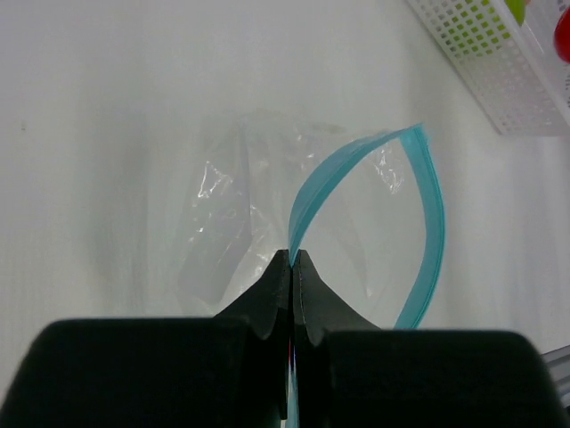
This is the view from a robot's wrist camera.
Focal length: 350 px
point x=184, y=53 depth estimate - 30.0 centimetres
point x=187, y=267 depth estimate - 28.7 centimetres
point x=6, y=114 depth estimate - 24.1 centimetres
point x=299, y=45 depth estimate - 35.2 centimetres
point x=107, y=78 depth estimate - 27.1 centimetres
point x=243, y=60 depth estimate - 32.3 centimetres
